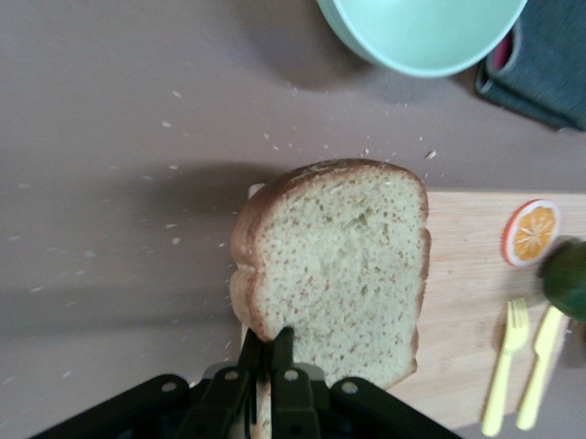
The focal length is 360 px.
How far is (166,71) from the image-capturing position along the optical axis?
18.6 centimetres

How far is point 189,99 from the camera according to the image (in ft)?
0.634

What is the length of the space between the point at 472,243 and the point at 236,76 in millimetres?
209

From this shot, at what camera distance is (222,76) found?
195mm

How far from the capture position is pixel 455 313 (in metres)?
0.291

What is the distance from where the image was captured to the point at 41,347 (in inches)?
8.22

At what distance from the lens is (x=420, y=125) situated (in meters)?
0.243

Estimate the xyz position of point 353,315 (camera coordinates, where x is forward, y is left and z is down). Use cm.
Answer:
(16.6, -2.7, 4.4)

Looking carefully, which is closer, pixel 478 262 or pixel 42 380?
pixel 42 380

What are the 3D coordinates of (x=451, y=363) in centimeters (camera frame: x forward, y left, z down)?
(31.0, -13.8, 12.6)

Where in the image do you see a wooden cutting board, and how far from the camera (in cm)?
(467,274), 28.0 cm

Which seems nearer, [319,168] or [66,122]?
[319,168]

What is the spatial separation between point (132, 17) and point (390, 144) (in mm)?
167

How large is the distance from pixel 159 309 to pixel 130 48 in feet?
0.498

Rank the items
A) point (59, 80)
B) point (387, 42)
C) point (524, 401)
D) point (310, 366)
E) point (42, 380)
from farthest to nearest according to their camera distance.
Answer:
1. point (524, 401)
2. point (42, 380)
3. point (387, 42)
4. point (59, 80)
5. point (310, 366)

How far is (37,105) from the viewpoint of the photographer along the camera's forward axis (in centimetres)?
17.3

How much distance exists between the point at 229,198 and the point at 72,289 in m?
0.105

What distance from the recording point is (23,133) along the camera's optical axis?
0.572 ft
